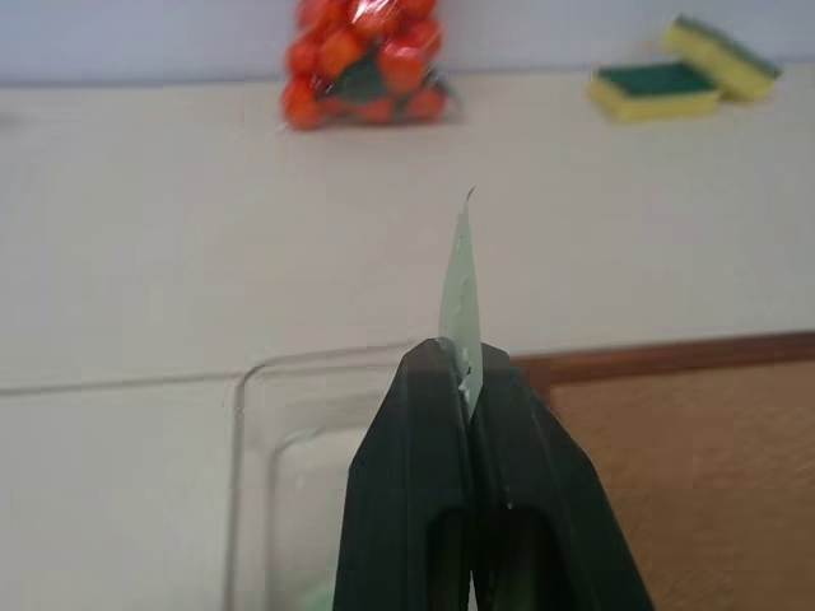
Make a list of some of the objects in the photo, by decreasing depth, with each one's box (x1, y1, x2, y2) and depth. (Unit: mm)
yellow green sponge: [663, 15, 781, 101], 474 mm
yellow green sponge: [587, 61, 722, 122], 471 mm
bag of red tomatoes: [281, 0, 451, 130], 412 mm

